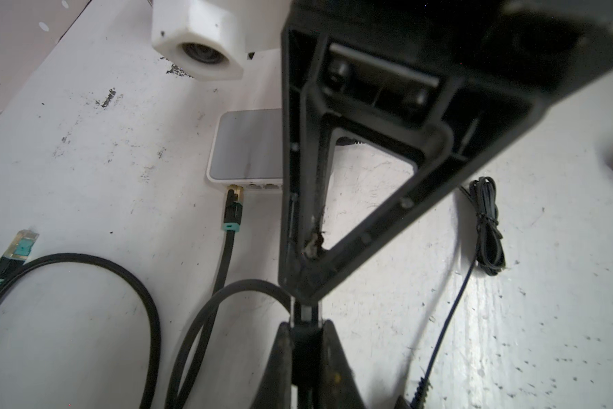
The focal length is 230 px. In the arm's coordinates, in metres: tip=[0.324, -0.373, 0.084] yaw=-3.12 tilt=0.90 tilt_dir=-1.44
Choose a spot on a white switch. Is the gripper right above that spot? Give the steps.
White switch: pixel (244, 148)
Spot straight below the gripper: (302, 332)
Gap right in the picture ≈ -0.054 m
Gap up in the picture ≈ 0.122 m
Picture right, in the arm's axes = (cos(yaw), sin(yaw)) = (cos(-3.12), sin(-3.12)) = (-1.000, -0.022)
Picture up, in the arm's axes = (-sin(yaw), cos(yaw)) = (0.022, -1.000)
Move = gap right × picture right + gap up × picture up = -0.054 × (-1.000, -0.022) + 0.122 × (0.022, -1.000) = (0.057, -0.121) m
Goal = tip + move = (0.324, -0.373) + (0.057, -0.121) = (0.381, -0.494) m
Length of the move = √(0.057² + (-0.121)²) = 0.134 m
Lined up (within 0.02 m)? 0.134 ≥ 0.02, so no
